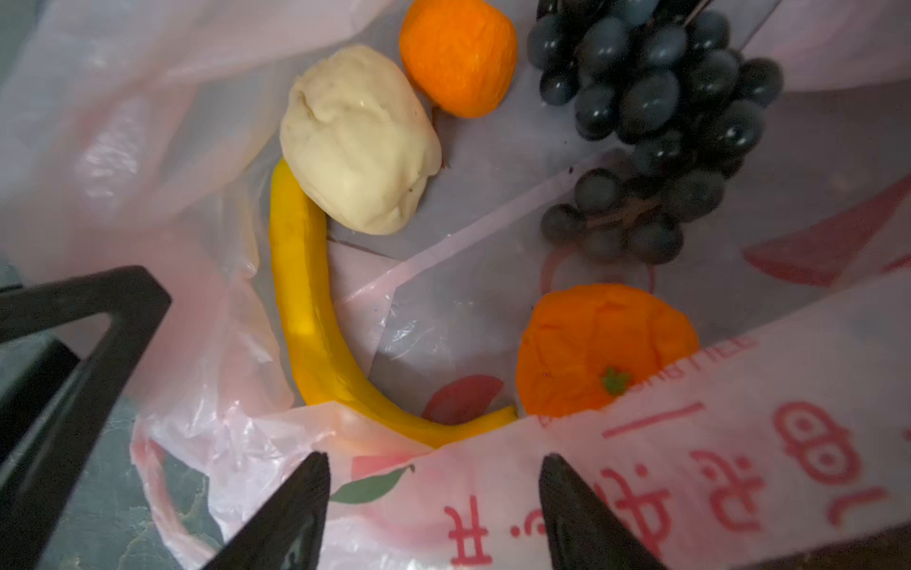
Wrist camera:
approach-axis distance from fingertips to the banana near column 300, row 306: 8.0 cm
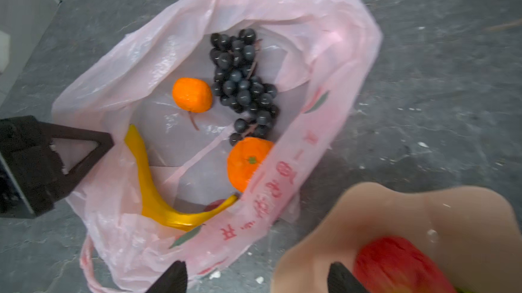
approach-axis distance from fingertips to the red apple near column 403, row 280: 2.7 cm
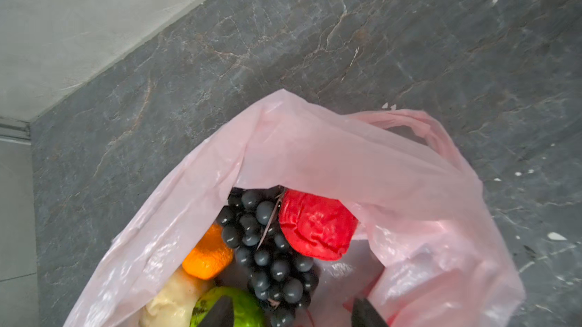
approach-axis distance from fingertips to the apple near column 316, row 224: 7.6 cm
